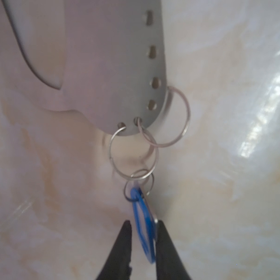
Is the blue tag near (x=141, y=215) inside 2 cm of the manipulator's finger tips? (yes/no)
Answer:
yes
